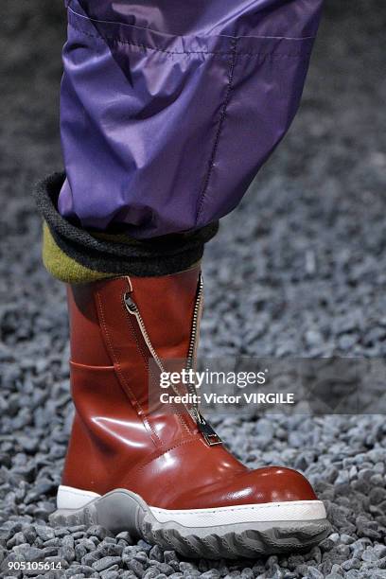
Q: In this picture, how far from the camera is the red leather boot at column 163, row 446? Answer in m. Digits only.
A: 1.75
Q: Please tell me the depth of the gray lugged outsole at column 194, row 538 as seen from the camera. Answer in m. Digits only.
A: 1.66
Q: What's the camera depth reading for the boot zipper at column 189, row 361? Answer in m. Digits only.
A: 1.79
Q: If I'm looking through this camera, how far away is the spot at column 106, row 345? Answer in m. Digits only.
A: 1.77
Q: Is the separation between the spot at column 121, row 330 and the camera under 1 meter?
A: No
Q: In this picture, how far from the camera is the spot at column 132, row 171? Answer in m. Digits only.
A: 1.63
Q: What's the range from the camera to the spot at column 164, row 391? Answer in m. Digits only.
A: 1.76
